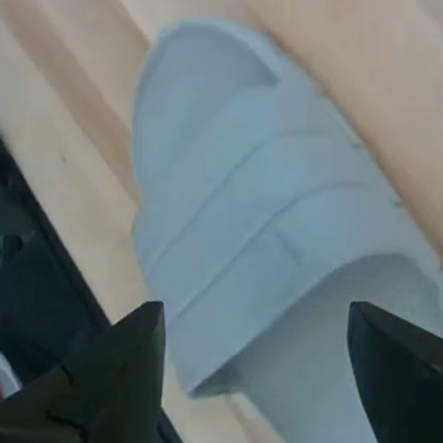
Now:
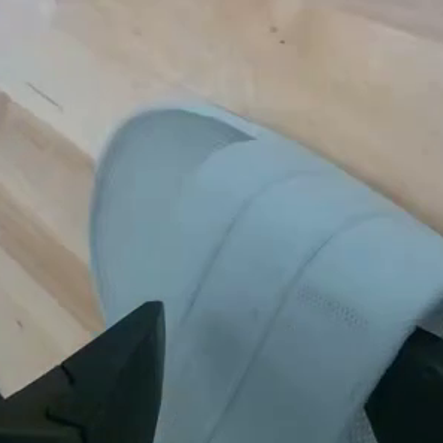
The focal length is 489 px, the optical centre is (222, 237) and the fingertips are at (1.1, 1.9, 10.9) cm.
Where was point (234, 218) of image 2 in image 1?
[244, 157]
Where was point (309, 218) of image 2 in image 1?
[294, 170]
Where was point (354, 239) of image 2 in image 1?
[322, 200]
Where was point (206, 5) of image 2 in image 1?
out of view
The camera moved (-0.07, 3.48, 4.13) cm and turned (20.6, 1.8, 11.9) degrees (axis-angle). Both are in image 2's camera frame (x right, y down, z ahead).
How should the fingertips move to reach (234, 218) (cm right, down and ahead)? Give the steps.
Match in image 1: (244, 157)
Lens distortion: small
With the camera's turn undone = (244, 157) rotated by (-20.6, -1.8, -11.9) degrees = (230, 332)
Disparity in y = 332 - 218 = 114 px
Pixels from centre = 332 - 237 = 95 px
Depth = (focal length * move down - pixels from centre * move ahead) / disparity = (489 * 3.48 - 95 * 4.13) / 114 = (1701.72 - 392.35) / 114 = 1309.37 / 114 = 11.5 cm
Right of the camera = (x - centre x) * depth / focal length = (234 - 222) * 11.5 / 489 = 0.3 cm
Down from the camera = (y - centre y) * depth / focal length = (218 - 237) * 11.5 / 489 = -0.4 cm
Offset = (right, down, depth) - fingertips = (0.3, -0.4, 11.5) - (1.1, 1.9, 10.9) = (-0.8, -2.3, 0.6) cm
Between the fingers? no
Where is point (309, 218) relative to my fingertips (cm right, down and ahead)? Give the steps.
Match in image 1: (294, 170)
Lens distortion: small
With the camera's turn undone = (294, 170) rotated by (-20.6, -1.8, -11.9) degrees = (282, 335)
Disparity in y = 335 - 218 = 117 px
Pixels from centre = 335 - 237 = 98 px
Depth = (focal length * move down - pixels from centre * move ahead) / disparity = (489 * 3.48 - 98 * 4.13) / 117 = (1701.72 - 404.74) / 117 = 1296.98 / 117 = 11.1 cm
Right of the camera = (x - centre x) * depth / focal length = (309 - 222) * 11.1 / 489 = 2.0 cm
Down from the camera = (y - centre y) * depth / focal length = (218 - 237) * 11.1 / 489 = -0.4 cm
Offset = (right, down, depth) - fingertips = (2.0, -0.4, 11.1) - (1.1, 1.9, 10.9) = (0.9, -2.3, 0.2) cm
Between the fingers? no
